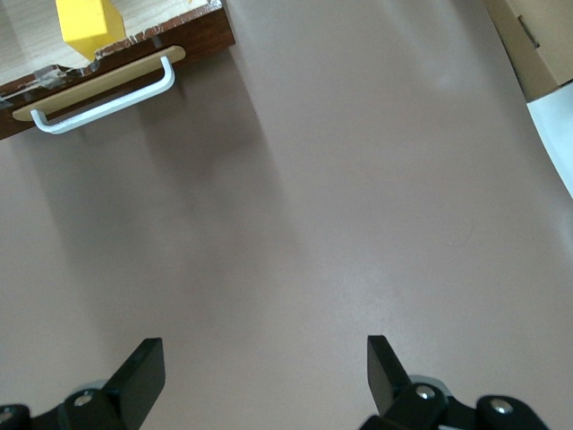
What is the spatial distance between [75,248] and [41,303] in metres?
0.098

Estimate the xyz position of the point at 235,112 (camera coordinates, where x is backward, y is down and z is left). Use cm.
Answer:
(-52.6, -15.8, 8.1)

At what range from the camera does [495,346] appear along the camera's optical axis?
487mm

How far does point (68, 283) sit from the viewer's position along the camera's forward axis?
0.523 meters

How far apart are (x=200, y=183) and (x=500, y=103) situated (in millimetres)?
459

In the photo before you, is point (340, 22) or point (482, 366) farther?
point (340, 22)

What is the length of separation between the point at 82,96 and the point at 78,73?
0.125 feet

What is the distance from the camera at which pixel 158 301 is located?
0.515 m

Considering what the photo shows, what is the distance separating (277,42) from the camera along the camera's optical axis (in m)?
0.529

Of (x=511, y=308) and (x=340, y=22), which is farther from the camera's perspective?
(x=340, y=22)

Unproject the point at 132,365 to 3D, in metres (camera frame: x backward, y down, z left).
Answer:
(-0.124, 0.053, 0.056)

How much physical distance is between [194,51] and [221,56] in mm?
142

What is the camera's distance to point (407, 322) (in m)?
0.496

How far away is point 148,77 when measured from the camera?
1.333 feet

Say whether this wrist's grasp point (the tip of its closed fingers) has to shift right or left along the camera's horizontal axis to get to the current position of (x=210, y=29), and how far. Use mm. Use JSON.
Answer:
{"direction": "left", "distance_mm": 74}

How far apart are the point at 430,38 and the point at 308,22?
0.608 ft

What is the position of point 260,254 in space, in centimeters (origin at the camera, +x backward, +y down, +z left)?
(-51.2, 5.7, 4.1)

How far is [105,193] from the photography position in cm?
52.9

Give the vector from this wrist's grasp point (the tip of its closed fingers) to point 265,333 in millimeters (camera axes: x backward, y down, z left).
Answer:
(-341, 111, 23)

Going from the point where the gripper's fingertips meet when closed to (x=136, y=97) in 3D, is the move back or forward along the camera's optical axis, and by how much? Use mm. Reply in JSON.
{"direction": "forward", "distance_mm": 222}

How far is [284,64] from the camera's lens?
0.526m

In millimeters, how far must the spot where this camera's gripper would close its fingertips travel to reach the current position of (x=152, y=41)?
336

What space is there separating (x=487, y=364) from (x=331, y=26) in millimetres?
546

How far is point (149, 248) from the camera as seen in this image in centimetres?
52.0
